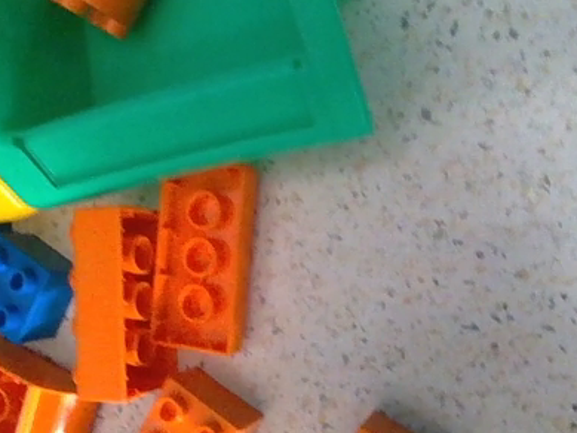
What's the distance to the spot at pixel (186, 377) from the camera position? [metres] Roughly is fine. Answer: 0.20 metres
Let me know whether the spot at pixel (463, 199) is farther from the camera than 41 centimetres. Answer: no
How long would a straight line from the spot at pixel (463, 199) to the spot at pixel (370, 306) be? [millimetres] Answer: 46 millimetres
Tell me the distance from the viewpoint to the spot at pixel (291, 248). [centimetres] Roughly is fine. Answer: 20 centimetres
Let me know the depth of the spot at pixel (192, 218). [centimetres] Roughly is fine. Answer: 20 centimetres
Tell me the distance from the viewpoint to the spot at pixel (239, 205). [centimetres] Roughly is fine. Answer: 19 centimetres
